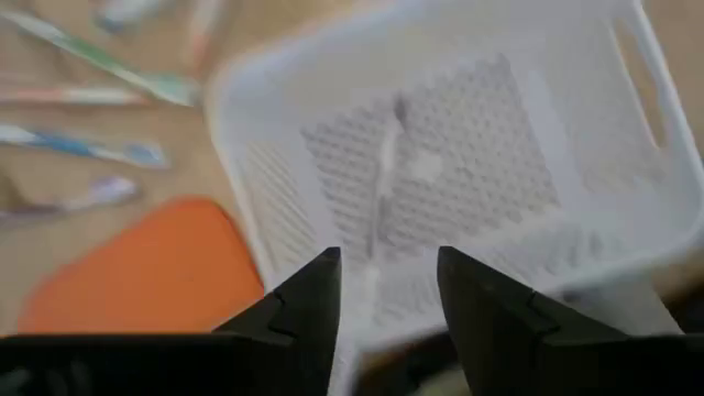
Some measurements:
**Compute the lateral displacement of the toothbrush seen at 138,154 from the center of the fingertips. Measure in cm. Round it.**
Something like 18cm to the left.

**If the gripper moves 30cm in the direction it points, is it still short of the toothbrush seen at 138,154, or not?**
No

